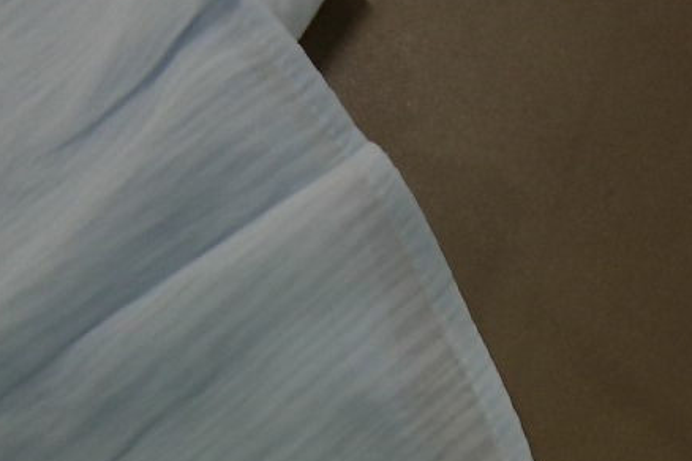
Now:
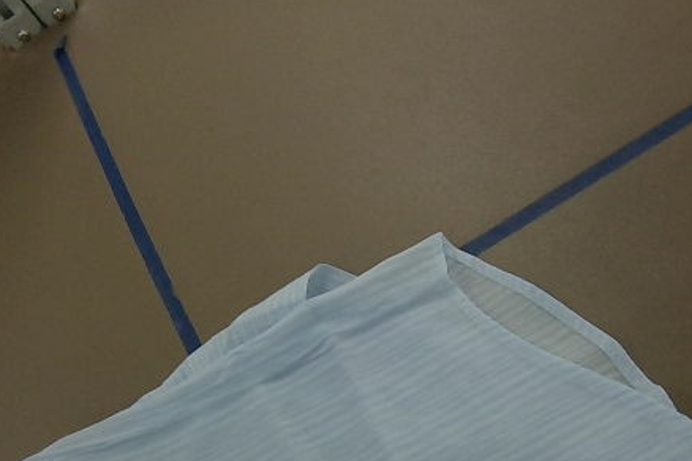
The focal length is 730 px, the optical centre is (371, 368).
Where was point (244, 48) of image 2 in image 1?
out of view
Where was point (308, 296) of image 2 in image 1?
out of view
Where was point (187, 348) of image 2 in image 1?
out of view
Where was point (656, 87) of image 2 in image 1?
out of view
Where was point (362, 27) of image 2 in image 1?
out of view
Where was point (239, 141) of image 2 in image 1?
out of view
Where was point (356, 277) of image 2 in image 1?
out of view
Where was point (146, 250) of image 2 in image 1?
out of view
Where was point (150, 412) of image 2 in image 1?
out of view
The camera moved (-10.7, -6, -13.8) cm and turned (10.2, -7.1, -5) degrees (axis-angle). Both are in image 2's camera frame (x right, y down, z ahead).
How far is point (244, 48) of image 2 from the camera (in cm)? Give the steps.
Same point in image 1: out of view, so can't triangulate
Estimated depth ≈ 51.5 cm
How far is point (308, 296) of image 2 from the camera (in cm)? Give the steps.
Same point in image 1: out of view, so can't triangulate
Estimated depth ≈ 41.5 cm
